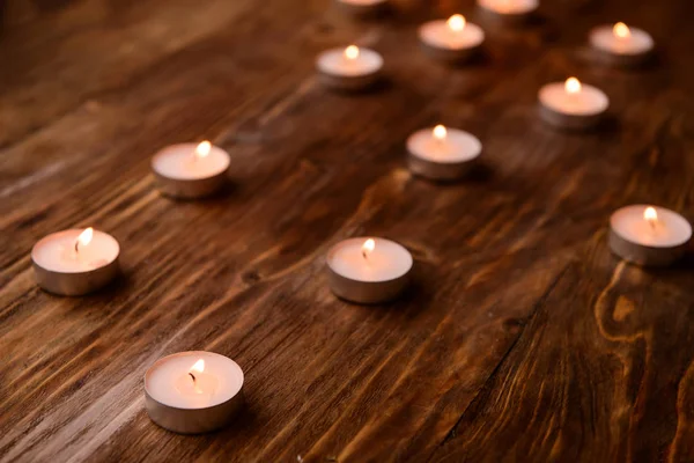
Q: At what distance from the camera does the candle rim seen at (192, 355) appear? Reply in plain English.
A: In this image, the depth of the candle rim seen at (192, 355) is roughly 54.0 cm.
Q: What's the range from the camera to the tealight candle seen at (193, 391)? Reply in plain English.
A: Along the camera's viewing axis, the tealight candle seen at (193, 391) is 52.4 cm out.
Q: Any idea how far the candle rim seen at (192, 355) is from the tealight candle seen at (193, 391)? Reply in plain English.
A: The distance separating the candle rim seen at (192, 355) and the tealight candle seen at (193, 391) is roughly 2.0 cm.
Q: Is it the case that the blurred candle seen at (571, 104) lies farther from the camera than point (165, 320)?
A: yes
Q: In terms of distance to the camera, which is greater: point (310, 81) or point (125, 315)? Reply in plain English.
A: In this photo, of point (310, 81) and point (125, 315), the more distant one is point (310, 81).
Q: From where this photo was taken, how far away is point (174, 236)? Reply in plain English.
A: The distance from the camera to point (174, 236) comes out to 62.7 cm.
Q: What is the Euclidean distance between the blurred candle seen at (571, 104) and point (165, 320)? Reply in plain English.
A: The distance from the blurred candle seen at (571, 104) to point (165, 320) is 29.1 cm.
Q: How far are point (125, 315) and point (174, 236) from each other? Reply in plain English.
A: Point (125, 315) and point (174, 236) sit about 6.3 cm from each other.
